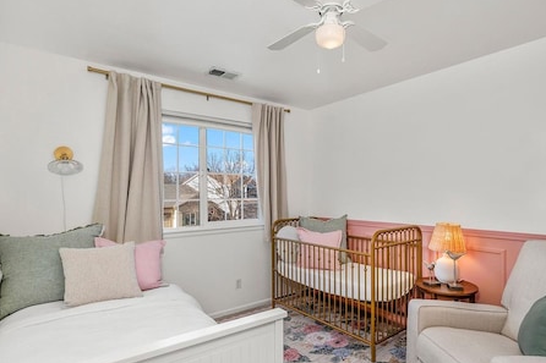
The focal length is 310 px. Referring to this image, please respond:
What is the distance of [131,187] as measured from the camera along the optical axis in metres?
2.79

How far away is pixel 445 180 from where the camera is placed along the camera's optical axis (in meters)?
2.71

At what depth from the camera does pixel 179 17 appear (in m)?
2.07

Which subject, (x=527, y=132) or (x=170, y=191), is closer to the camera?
(x=527, y=132)

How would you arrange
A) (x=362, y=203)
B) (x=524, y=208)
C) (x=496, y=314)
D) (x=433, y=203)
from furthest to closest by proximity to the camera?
1. (x=362, y=203)
2. (x=433, y=203)
3. (x=524, y=208)
4. (x=496, y=314)

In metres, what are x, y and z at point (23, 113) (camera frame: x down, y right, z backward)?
(-0.51, -1.88, -2.51)

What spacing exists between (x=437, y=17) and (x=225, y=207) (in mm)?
2625

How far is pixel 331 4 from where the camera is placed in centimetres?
168

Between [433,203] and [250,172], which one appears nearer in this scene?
[433,203]

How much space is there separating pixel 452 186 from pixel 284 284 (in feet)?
6.65

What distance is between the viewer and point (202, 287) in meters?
3.19

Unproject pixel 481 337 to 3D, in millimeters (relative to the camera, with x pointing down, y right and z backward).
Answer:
(936, 1247, -1708)

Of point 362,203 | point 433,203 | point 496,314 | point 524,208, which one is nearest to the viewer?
point 496,314

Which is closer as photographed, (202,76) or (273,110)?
(202,76)

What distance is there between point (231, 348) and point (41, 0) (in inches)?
86.8

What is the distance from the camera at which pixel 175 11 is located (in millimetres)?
2003

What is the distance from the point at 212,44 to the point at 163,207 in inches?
62.9

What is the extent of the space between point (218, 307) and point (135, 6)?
8.99 ft

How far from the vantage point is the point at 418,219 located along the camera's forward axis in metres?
2.90

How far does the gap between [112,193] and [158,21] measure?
4.82 ft

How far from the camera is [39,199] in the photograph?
2.53 meters

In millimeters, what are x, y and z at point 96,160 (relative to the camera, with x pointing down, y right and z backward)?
(-168, -1502, -2771)

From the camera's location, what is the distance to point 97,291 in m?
1.98
